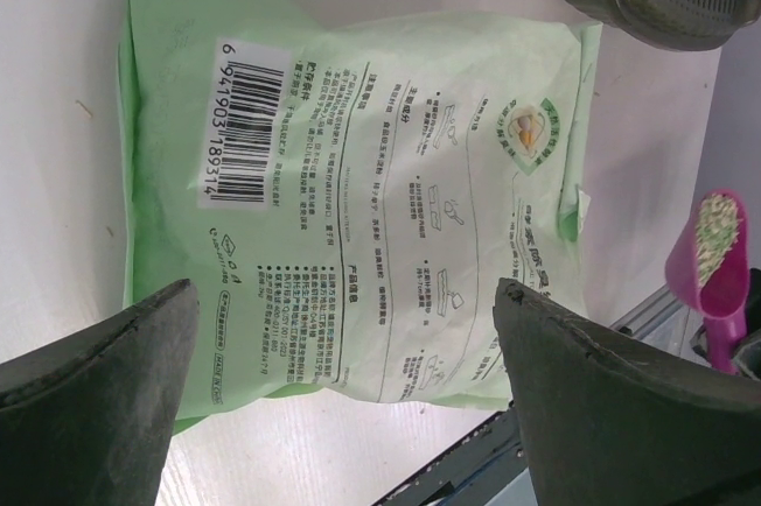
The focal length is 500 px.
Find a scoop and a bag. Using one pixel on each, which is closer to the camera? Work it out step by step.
Scoop: at (717, 299), depth ≈ 38.9 cm
Bag: at (353, 156), depth ≈ 24.4 cm
Depths: 24.4 < 38.9
Closer: bag
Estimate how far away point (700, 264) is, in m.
0.35
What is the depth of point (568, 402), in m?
0.10
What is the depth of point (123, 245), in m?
0.26
